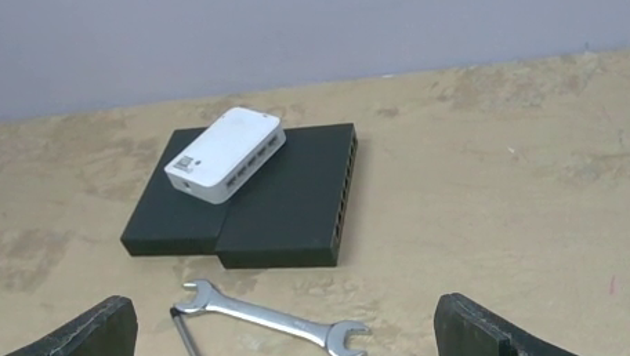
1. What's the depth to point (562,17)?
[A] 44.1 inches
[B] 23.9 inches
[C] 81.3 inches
[B] 23.9 inches
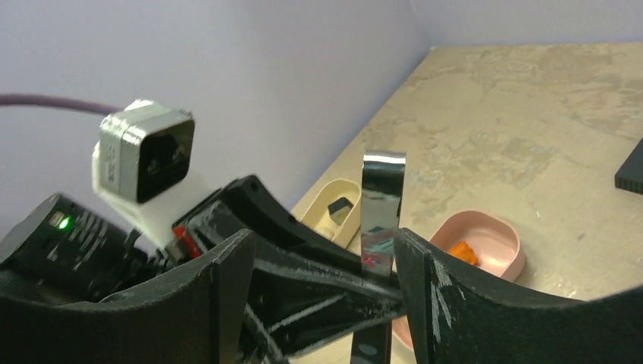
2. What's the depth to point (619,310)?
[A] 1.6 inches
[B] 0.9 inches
[A] 1.6 inches
